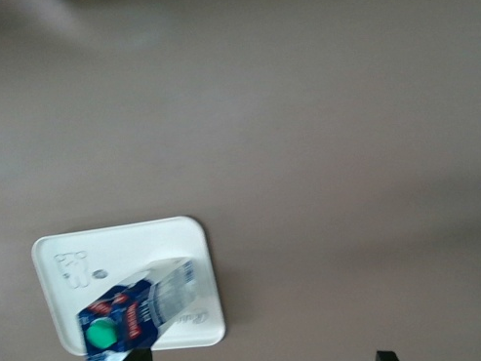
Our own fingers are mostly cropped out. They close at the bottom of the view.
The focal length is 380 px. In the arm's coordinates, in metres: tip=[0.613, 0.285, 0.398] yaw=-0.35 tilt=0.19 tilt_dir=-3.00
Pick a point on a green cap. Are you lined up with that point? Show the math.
Green cap: pixel (100, 334)
Spot straight below the gripper: (327, 208)
Error right in the image ≈ -0.239 m
Error up in the image ≈ -0.114 m
Image right, in the arm's axes = (cos(yaw), sin(yaw)) = (cos(-0.35), sin(-0.35)) = (0.939, -0.343)
Image up, in the arm's axes = (-sin(yaw), cos(yaw)) = (0.343, 0.939)
Move = error right × image right + error up × image up = -0.239 × (0.939, -0.343) + (-0.114) × (0.343, 0.939) = (-0.264, -0.025) m
New position = tip + move = (0.613, 0.285) + (-0.264, -0.025) = (0.349, 0.260) m
Distance to move = √((-0.264)² + (-0.025)²) = 0.265 m
Lined up (within 0.02 m)? 0.265 ≥ 0.02, so no
